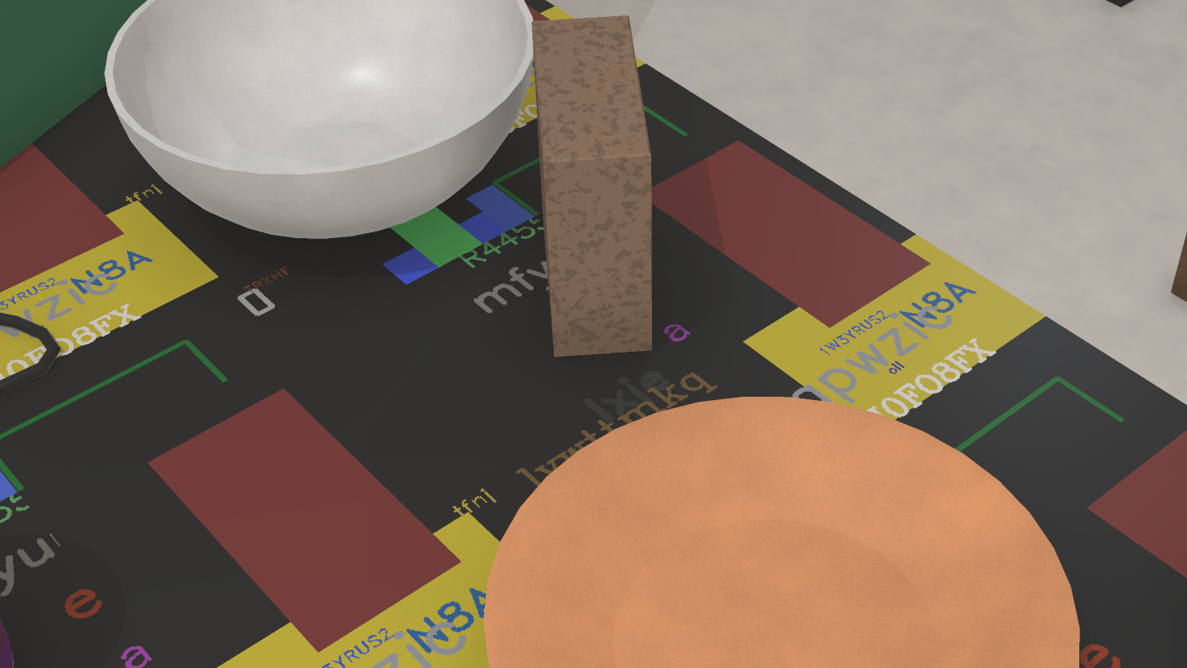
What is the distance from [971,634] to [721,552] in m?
0.081

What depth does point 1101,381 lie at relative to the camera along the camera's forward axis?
1.977 ft

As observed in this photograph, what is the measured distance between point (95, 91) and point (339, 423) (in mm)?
240

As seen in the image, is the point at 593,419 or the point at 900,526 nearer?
the point at 900,526

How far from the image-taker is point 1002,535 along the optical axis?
0.528 metres

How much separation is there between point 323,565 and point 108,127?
26.9 centimetres

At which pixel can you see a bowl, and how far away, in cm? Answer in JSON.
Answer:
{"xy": [320, 104], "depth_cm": 72.7}

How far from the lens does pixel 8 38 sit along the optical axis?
691mm

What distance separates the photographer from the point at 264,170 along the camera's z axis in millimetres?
601

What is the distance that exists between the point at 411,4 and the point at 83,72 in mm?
144

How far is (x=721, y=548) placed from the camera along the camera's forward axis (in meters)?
0.546

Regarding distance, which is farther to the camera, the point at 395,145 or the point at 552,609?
the point at 395,145

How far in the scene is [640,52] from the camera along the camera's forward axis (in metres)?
2.422

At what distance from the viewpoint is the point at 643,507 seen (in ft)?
1.808

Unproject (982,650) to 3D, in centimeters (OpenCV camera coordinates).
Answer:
(11.4, 9.3, 50.8)

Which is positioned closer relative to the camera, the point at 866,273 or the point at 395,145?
the point at 866,273

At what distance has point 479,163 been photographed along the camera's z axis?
2.103ft

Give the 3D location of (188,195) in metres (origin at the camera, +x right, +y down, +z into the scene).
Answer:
(-0.148, -0.051, 0.632)
